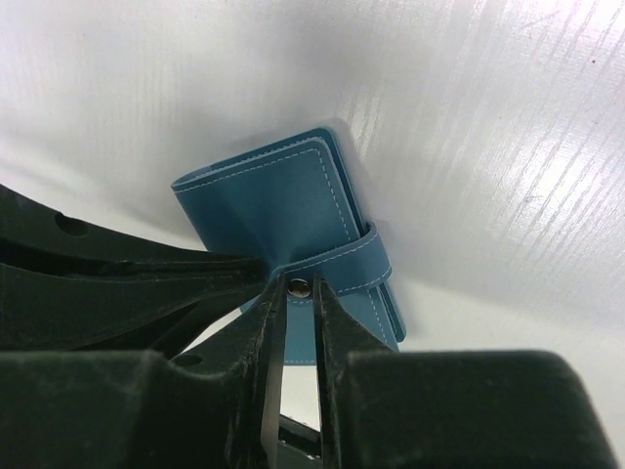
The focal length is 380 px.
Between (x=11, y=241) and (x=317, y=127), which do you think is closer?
(x=11, y=241)

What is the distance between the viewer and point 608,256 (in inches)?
5.30

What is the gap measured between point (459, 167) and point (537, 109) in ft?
0.097

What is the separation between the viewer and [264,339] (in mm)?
90

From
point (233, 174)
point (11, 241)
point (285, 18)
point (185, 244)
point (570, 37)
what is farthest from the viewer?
point (185, 244)

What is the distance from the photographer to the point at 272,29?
13.4cm

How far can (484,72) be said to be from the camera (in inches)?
4.72

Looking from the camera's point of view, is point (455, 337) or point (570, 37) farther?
point (455, 337)

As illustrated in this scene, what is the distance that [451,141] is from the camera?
5.24 inches

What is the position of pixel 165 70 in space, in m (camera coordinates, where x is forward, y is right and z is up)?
(0.156, -0.061, 0.068)

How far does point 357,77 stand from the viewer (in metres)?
0.133

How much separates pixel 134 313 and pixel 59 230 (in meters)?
0.030

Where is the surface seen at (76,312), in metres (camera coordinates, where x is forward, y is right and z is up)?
(0.092, -0.058, -0.018)

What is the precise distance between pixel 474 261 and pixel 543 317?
0.123 feet

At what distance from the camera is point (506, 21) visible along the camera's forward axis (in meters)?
0.112

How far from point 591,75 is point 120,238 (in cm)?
15.1

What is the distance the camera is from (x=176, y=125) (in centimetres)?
16.7
